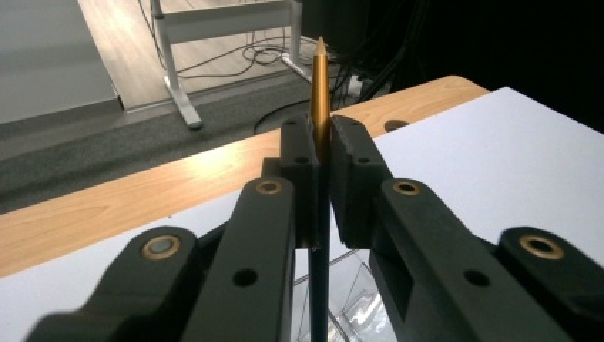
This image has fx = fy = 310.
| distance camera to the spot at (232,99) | 6 feet |
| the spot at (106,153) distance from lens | 4 feet |
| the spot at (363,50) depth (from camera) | 6 feet |
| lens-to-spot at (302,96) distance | 6 feet |
